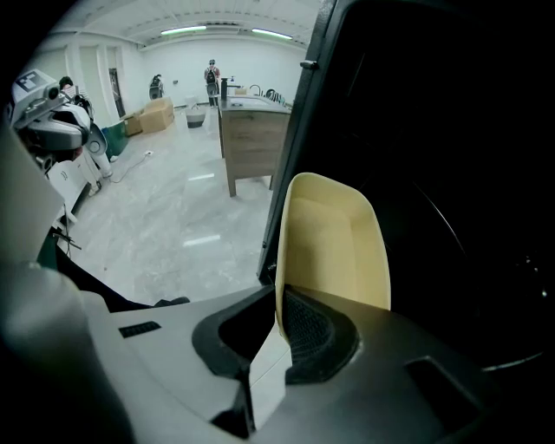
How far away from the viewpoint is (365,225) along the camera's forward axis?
6.04 inches

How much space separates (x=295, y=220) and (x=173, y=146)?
270.6cm

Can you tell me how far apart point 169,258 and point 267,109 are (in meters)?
1.246

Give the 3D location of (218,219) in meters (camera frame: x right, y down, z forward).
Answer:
(-0.503, -0.010, 1.059)

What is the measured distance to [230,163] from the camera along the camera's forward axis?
928 mm

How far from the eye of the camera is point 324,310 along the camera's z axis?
0.064 metres

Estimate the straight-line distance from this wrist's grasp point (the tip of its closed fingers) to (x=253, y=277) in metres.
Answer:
0.827

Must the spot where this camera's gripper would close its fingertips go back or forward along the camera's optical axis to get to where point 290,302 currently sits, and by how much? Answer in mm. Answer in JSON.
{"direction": "back", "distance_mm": 20}

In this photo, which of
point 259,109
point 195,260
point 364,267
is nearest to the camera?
point 364,267

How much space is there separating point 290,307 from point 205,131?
313.7cm

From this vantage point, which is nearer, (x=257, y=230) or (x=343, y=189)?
(x=343, y=189)

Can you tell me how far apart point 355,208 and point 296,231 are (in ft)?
0.289

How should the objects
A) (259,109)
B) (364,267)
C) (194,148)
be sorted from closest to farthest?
(364,267)
(259,109)
(194,148)

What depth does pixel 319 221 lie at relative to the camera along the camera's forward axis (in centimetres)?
15.8

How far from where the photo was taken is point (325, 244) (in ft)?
0.495

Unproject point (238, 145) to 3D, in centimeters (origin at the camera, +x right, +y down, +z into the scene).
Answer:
(-28.4, -53.6, 83.1)

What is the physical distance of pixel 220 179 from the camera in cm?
135.5

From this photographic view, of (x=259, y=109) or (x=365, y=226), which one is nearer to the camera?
(x=365, y=226)

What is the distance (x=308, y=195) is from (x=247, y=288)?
833 millimetres

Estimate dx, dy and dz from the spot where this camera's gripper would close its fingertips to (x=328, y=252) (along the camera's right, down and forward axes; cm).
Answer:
(6.7, -1.5, 4.2)

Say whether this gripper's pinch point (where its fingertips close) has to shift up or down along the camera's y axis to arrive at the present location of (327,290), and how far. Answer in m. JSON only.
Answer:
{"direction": "down", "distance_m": 0.028}

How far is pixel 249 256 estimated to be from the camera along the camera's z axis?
3.042 feet

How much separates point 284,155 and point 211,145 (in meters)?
2.238

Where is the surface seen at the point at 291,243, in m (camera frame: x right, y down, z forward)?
(0.015, 0.025, 0.143)

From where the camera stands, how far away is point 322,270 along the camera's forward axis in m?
0.142

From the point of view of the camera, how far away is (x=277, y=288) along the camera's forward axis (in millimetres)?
96
